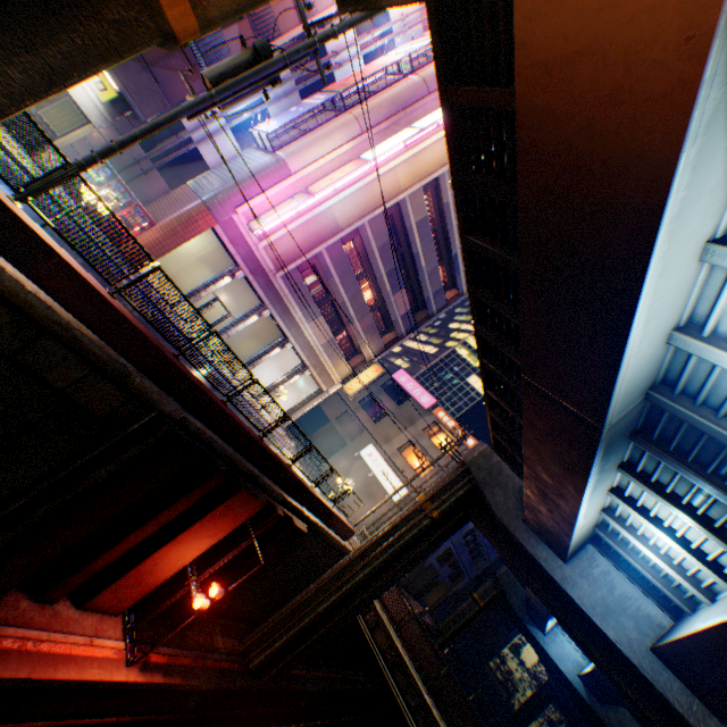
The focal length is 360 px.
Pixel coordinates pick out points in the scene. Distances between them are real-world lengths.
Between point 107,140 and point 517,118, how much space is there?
1660 cm

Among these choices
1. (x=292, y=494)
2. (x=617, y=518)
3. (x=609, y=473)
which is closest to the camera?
(x=609, y=473)

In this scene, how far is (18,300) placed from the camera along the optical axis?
7062 millimetres

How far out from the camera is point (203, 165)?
22.5 metres

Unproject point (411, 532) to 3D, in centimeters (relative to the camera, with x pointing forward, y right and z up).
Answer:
(1803, 239, -837)

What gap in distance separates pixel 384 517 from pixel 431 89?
2996cm

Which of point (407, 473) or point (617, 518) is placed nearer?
point (617, 518)

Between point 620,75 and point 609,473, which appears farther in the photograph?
point 609,473

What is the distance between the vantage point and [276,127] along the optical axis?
1847 centimetres

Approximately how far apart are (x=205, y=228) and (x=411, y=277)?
1531 cm

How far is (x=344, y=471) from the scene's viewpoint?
3447cm

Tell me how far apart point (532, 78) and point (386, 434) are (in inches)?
1296

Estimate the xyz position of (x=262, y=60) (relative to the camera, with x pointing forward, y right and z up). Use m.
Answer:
(8.17, -2.26, 6.81)

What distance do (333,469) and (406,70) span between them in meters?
22.2

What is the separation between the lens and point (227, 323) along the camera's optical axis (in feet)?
95.3

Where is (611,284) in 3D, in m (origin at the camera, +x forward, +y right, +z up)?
(5.20, 3.55, 1.13)

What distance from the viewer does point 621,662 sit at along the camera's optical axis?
13.5m

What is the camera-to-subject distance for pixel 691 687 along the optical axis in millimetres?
11641

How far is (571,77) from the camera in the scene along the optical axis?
404 centimetres

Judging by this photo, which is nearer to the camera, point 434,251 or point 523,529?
point 523,529

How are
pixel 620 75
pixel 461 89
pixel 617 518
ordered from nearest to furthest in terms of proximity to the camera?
1. pixel 620 75
2. pixel 461 89
3. pixel 617 518

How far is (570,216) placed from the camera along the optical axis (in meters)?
5.09

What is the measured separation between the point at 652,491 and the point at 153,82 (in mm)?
21071
